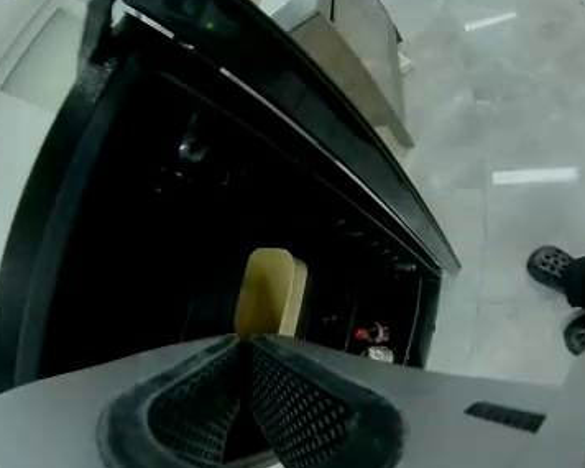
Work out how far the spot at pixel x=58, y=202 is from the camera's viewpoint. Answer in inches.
4.2in.
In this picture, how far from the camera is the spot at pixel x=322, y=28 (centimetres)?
57.9cm.
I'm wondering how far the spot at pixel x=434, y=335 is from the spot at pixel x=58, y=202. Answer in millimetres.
1061mm.
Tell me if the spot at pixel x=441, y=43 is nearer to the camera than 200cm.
Yes.
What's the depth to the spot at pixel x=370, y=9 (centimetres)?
85.9cm.
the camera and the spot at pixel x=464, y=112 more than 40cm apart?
Yes.
